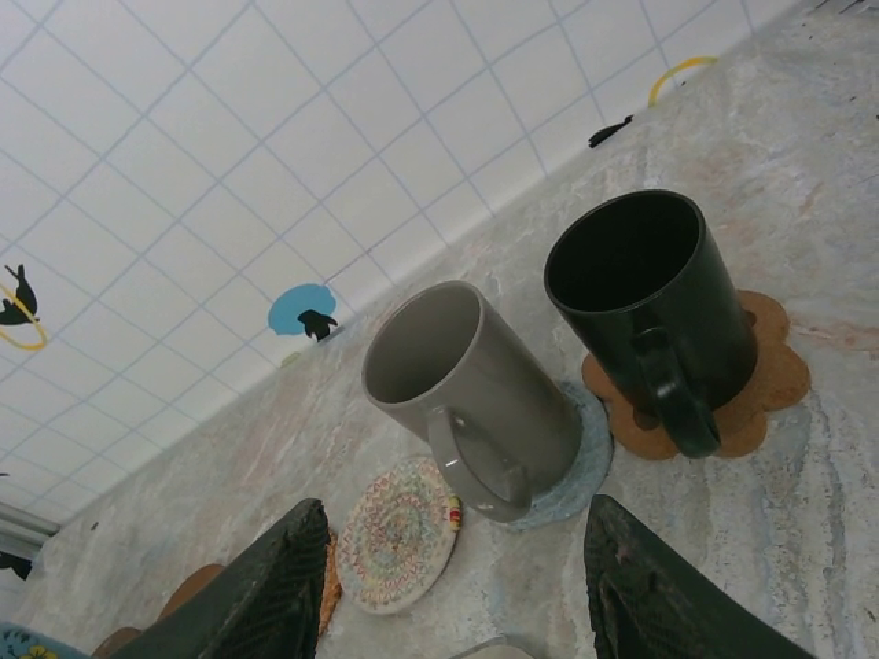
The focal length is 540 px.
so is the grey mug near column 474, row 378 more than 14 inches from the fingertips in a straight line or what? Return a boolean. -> false
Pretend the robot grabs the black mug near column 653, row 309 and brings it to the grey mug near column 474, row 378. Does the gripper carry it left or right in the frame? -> left
